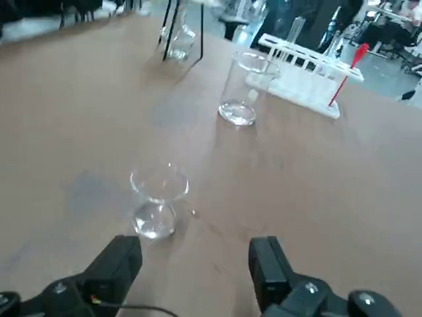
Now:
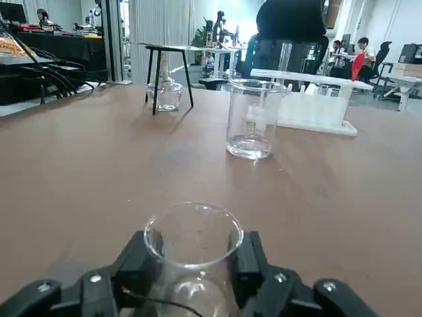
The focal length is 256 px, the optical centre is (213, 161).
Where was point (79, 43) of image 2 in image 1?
out of view
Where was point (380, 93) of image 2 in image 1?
[408, 65]
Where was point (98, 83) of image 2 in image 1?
[115, 7]
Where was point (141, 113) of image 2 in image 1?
[152, 56]
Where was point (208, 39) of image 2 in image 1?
out of view
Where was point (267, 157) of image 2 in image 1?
[250, 125]
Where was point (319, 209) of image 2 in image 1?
[272, 176]
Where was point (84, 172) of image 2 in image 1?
[99, 110]
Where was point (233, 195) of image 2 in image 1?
[210, 153]
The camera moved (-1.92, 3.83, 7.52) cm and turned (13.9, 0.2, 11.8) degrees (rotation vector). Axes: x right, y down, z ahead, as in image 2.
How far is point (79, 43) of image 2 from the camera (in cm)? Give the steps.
In image 1: out of view, so can't triangulate
Estimated depth ≈ 379.2 cm
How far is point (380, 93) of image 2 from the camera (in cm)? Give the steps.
In image 1: (408, 65)
Lens distortion: small
Corrected for the turn = (408, 65) rotated by (-13.9, -0.2, -11.8) degrees = (377, 97)
Parallax in y = 97 - 93 = 4 px, too small to triangulate
Estimated depth ≈ 533.0 cm
